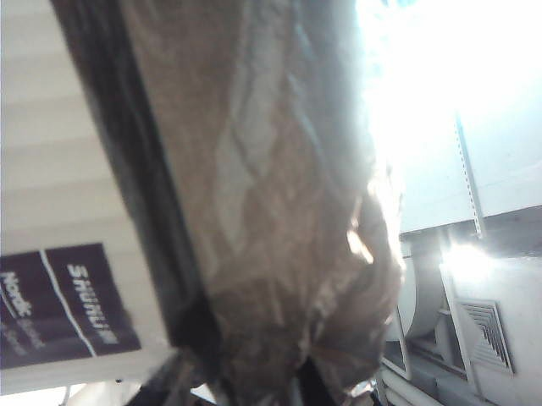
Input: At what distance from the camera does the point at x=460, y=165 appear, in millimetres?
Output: 2870 millimetres
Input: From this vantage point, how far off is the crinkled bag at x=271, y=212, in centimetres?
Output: 8.7 centimetres
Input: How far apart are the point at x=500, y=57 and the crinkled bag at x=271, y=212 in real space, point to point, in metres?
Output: 2.732 metres
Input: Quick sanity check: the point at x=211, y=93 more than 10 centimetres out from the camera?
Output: no
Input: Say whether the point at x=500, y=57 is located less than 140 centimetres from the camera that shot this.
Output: no
